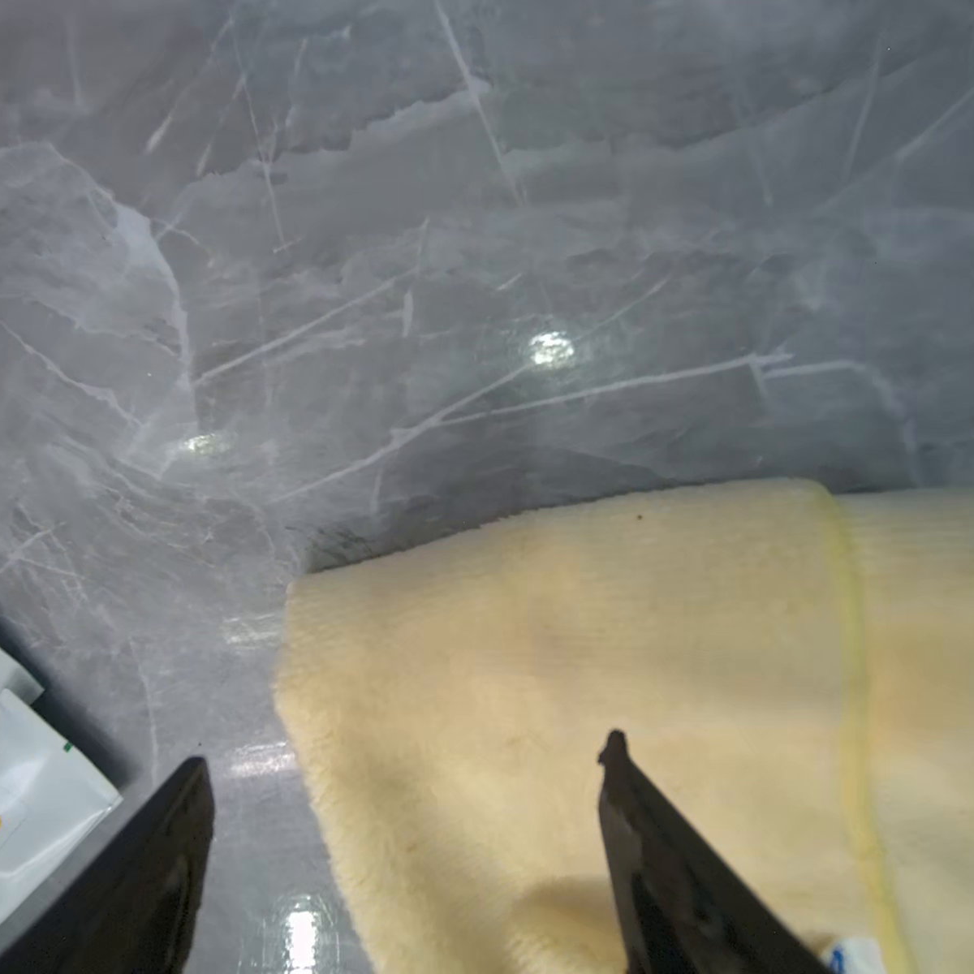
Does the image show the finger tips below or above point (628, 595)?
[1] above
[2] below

2

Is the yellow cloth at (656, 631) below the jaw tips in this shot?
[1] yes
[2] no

2

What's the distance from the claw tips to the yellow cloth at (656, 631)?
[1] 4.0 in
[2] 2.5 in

2

